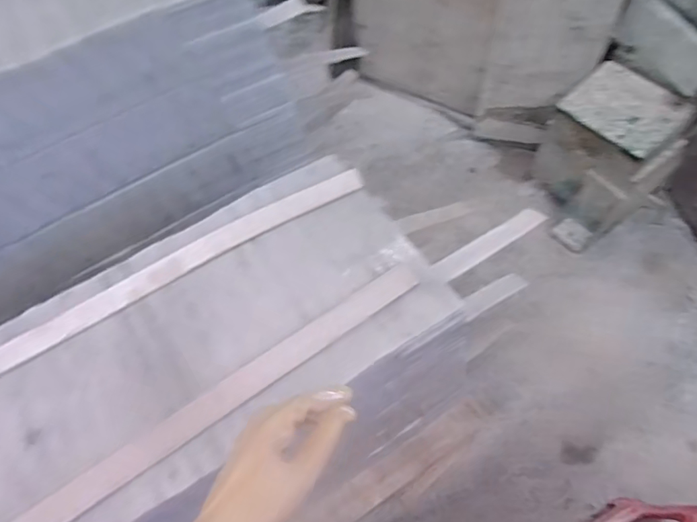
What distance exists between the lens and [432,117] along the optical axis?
6.104 feet

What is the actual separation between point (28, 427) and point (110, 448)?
10.5 cm

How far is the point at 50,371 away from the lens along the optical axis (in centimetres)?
58.3

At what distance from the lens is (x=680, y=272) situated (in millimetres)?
1425

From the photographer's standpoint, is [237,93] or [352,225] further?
[237,93]

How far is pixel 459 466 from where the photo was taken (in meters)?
1.161

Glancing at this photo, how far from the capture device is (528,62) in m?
1.536

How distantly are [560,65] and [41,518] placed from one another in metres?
1.664

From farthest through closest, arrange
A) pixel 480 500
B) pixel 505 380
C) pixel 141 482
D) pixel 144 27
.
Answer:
1. pixel 505 380
2. pixel 480 500
3. pixel 144 27
4. pixel 141 482

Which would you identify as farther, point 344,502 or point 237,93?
point 344,502

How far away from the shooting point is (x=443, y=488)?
1143mm

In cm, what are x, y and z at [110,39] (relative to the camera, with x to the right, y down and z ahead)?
(-26.2, -24.3, 57.9)

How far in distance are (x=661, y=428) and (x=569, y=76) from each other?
107.0cm

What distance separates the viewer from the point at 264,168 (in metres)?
0.862

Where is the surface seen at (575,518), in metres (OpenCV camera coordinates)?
(0.548, 0.624, 1.130)

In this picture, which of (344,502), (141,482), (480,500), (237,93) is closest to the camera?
(141,482)

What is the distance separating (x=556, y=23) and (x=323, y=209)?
112.2 centimetres

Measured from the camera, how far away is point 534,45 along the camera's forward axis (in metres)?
1.484

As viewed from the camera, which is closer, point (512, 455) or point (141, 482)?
point (141, 482)

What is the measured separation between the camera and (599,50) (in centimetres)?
145.8

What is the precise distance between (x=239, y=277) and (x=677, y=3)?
4.378 ft

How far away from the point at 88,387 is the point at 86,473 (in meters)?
0.098

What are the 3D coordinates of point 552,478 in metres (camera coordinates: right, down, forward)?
(0.511, 0.546, 1.180)
